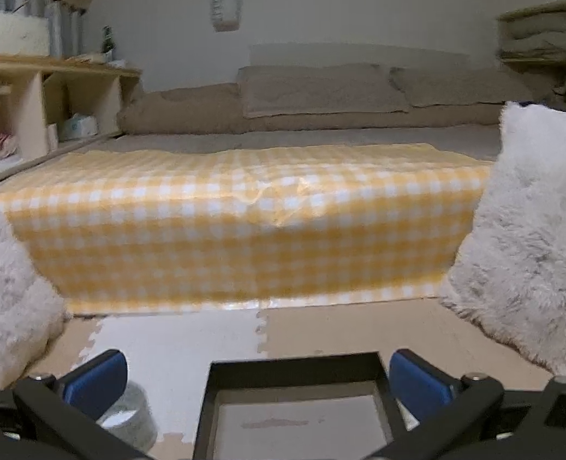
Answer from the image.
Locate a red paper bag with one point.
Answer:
Red paper bag not found.
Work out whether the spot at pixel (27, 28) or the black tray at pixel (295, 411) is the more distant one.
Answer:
spot at pixel (27, 28)
